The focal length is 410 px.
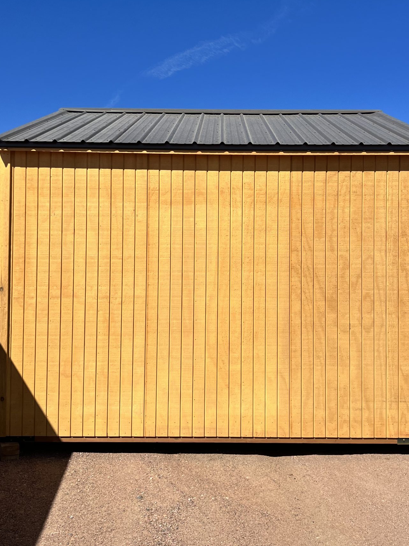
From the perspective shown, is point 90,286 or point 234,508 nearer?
point 234,508

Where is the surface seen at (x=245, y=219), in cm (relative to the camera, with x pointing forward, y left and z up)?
(426, -43, 57)

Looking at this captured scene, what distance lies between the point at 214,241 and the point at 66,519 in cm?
266

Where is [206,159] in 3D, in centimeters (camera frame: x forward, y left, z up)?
(427, -3, 121)

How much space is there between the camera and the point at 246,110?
6362mm

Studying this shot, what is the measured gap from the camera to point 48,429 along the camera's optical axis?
441 centimetres

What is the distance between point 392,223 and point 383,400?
1.84m

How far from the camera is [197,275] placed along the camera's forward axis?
4305 millimetres

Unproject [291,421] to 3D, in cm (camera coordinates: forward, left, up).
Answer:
(430, -91, -152)

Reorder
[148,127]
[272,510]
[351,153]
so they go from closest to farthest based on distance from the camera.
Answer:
[272,510] < [351,153] < [148,127]

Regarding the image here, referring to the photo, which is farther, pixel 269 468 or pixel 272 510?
pixel 269 468

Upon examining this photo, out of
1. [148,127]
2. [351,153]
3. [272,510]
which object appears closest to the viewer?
[272,510]

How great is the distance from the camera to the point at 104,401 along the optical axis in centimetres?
439

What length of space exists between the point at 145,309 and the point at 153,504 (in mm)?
1739

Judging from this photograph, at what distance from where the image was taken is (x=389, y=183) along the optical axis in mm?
4156

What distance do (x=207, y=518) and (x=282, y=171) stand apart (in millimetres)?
3214

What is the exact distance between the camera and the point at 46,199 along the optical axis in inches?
171

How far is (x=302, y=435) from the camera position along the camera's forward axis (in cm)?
429

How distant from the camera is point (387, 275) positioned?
4.20 meters

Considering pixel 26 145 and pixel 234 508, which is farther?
pixel 26 145

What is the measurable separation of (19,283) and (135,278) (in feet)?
3.93

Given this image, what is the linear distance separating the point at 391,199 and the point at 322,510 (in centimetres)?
298

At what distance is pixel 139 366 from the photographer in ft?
14.3
